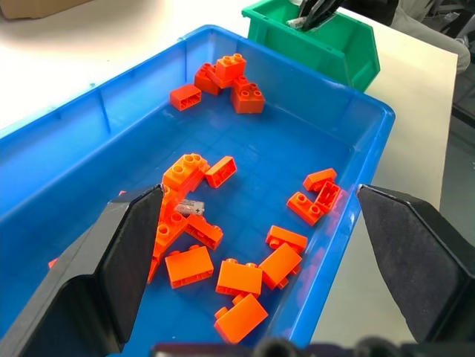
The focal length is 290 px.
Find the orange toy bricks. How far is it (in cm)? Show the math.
Pixel: (240, 277)
Opposite edges: (219, 275), (261, 281)
Apparent size = sqrt((261 - 219)^2 + (281 - 275)^2) = 42 px
Physical size: about 2.9 cm
Depth = focal length * physical size / apparent size = 290 * 2.9 / 42 = 20.0 cm
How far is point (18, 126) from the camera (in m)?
0.186
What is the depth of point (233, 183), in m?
0.257
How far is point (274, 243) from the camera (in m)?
0.218
